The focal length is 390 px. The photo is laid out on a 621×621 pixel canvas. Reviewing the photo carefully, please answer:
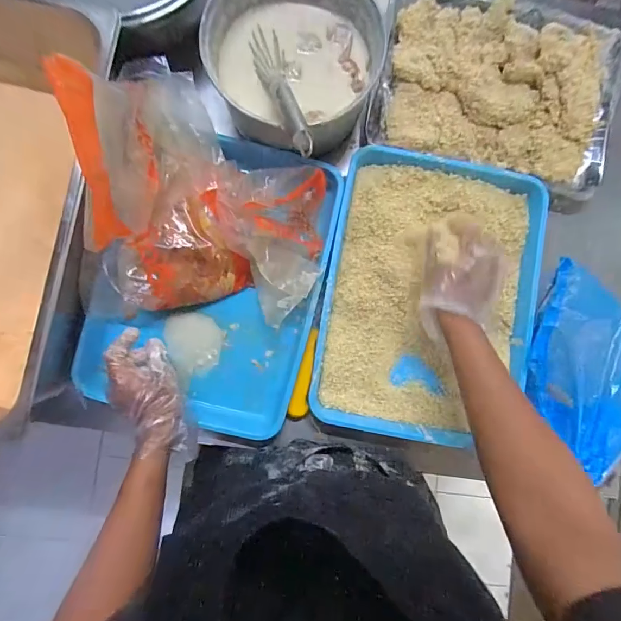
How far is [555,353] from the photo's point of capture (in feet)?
1.77

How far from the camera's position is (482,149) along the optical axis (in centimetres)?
60.9

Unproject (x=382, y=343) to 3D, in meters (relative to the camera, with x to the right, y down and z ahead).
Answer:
(0.108, 0.050, 0.587)

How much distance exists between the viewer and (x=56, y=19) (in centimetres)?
52.7

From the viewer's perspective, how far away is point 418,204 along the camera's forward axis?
0.59 meters

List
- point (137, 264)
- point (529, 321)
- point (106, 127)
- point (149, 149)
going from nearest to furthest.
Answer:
point (106, 127), point (149, 149), point (137, 264), point (529, 321)

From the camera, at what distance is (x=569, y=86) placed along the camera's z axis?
22.50 inches

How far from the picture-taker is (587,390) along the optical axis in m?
0.54

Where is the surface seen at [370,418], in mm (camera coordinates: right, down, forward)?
(87, 156, 568)

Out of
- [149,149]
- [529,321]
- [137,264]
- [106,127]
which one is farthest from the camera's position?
[529,321]

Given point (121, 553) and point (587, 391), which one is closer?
point (121, 553)

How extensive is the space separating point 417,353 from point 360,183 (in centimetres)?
27.0

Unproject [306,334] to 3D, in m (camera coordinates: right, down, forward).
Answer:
(-0.005, 0.035, 0.561)

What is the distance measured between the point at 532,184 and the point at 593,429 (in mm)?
360

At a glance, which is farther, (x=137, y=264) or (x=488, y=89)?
(x=488, y=89)

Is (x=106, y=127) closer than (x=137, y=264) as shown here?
Yes

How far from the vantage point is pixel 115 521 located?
1.388 ft

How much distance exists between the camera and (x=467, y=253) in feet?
1.61

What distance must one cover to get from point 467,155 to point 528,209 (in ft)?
0.41

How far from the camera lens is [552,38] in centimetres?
59.6

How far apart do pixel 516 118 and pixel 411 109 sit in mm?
161

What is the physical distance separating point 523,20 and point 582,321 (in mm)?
466

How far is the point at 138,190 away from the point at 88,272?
0.501 ft
